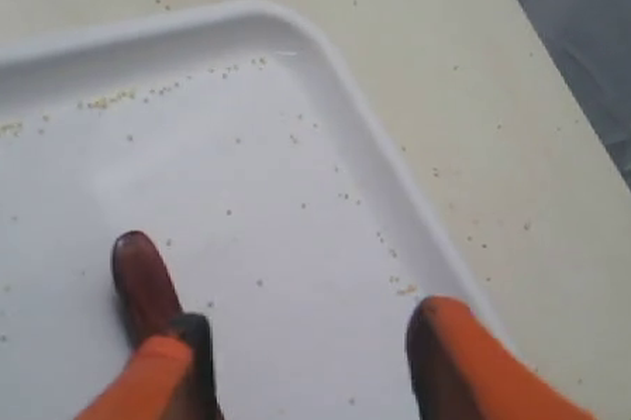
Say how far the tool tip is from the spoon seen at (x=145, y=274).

Approximately 84 mm.

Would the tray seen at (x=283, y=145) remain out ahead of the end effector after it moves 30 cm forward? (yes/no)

no

